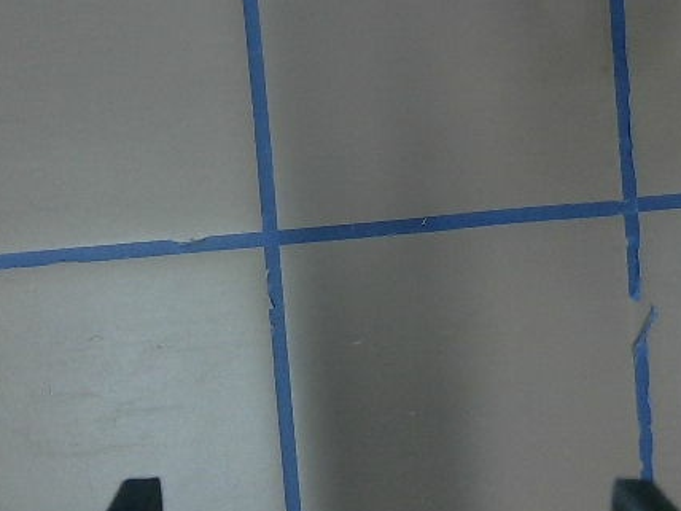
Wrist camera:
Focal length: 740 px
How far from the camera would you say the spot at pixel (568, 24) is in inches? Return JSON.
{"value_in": 19.2}
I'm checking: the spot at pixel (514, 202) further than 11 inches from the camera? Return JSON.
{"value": true}
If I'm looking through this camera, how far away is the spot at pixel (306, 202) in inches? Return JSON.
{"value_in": 19.1}
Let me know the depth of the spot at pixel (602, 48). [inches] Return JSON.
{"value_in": 19.3}
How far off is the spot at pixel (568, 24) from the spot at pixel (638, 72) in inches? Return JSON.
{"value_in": 2.2}
